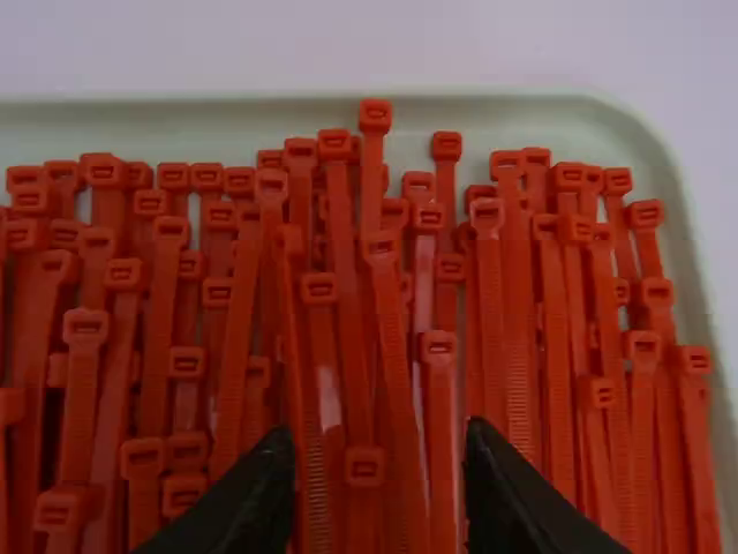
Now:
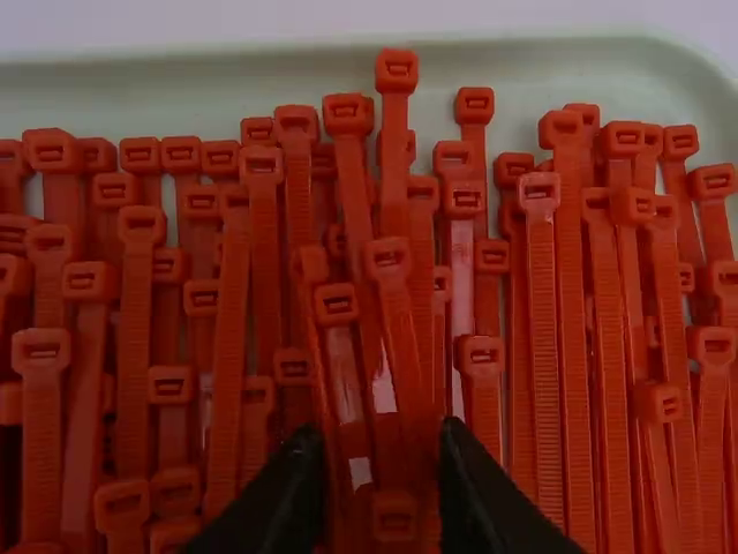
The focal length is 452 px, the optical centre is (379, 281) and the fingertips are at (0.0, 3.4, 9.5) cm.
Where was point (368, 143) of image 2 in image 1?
[354, 172]
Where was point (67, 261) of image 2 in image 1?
[110, 257]
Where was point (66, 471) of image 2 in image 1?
[98, 427]
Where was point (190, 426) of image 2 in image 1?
[201, 397]
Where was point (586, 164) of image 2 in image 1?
[539, 196]
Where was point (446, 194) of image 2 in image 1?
[414, 214]
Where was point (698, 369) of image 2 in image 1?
[631, 368]
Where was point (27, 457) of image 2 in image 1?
[67, 414]
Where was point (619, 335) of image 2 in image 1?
[564, 335]
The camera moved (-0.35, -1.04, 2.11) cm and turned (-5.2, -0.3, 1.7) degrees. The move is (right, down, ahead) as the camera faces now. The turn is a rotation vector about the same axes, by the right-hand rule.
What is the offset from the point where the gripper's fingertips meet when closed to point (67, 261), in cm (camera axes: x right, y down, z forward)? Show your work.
Match in image 1: (110, 257)
Lens distortion: small
Corrected for the turn = (110, 257) rotated by (5.2, 0.3, -1.7) degrees = (110, 224)
Parallax in x = 110 − 67 = 43 px
Pixels from centre = 110 − 379 = -269 px
Depth = (focal length × move right − pixels from centre × move ahead) ÷ parallax = (452 × (-0.35) − (-269) × 2.11) ÷ 43 = (-158.2 − (-567.59)) ÷ 43 = 409.39 ÷ 43 = 9.5 cm
Right of the camera = (x − centre x) × depth ÷ focal length = (67 − 379) × 9.5 ÷ 452 = -6.6 cm
Down from the camera = (y − centre y) × depth ÷ focal length = (261 − 281) × 9.5 ÷ 452 = -0.4 cm
From the fingertips = (right, down, depth) − fingertips = (-6.6, -0.4, 9.5) − (0.0, 3.4, 9.5) = (-6.6, -3.8, 0.0) cm
Is that point where the fingertips would close? no
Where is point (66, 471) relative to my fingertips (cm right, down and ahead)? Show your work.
Match in image 1: (98, 427)
Lens distortion: small
Corrected for the turn = (98, 427) rotated by (5.2, 0.3, -1.7) degrees = (112, 390)
Parallax in y = 390 − 471 = -81 px
Pixels from centre = 390 − 281 = 109 px
Depth = (focal length × move down − pixels from centre × move ahead) ÷ parallax = (452 × (-1.04) − 109 × 2.11) ÷ (-81) = (-470.08 − 229.99) ÷ (-81) = -700.07 ÷ (-81) = 8.6 cm
Right of the camera = (x − centre x) × depth ÷ focal length = (66 − 379) × 8.6 ÷ 452 = -6.0 cm
Down from the camera = (y − centre y) × depth ÷ focal length = (471 − 281) × 8.6 ÷ 452 = 3.6 cm
From the fingertips = (right, down, depth) − fingertips = (-6.0, 3.6, 8.6) − (0.0, 3.4, 9.5) = (-6.0, 0.2, -0.9) cm
Is that point where the fingertips would close? no
